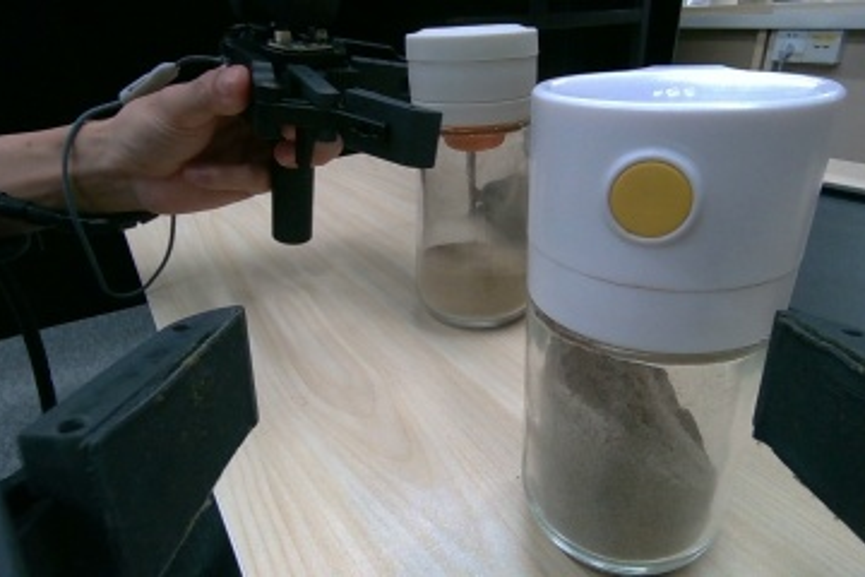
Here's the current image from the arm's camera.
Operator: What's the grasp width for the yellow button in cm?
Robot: I'd put it at 1.5 centimetres.
